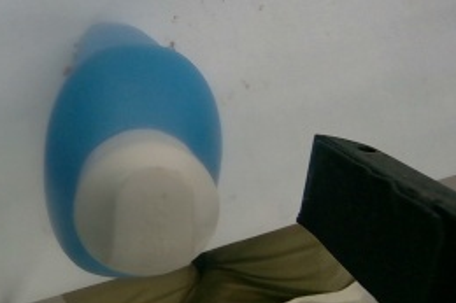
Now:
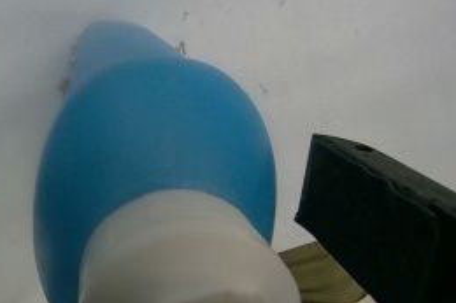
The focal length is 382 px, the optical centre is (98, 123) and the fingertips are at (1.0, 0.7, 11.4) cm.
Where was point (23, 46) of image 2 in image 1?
[32, 45]
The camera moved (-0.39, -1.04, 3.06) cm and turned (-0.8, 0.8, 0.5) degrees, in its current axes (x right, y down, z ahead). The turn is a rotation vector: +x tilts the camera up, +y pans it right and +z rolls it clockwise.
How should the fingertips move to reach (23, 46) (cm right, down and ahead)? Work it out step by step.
In image 1: (32, 45)
Lens distortion: small
Corrected for the turn = (32, 45) rotated by (0.8, -0.8, -0.5) degrees = (26, 40)
Parallax in y = 40 - 46 = -6 px, too small to triangulate
Estimated depth ≈ 22.5 cm
Right of the camera = (x - centre x) * depth / focal length = (23 - 98) * 22.5 / 382 = -4.4 cm
Down from the camera = (y - centre y) * depth / focal length = (46 - 123) * 22.5 / 382 = -4.5 cm
Offset = (right, down, depth) - fingertips = (-4.4, -4.5, 22.5) - (1.0, 0.7, 11.4) = (-5.4, -5.2, 11.1) cm
Would closing now pinch that exact spot? no
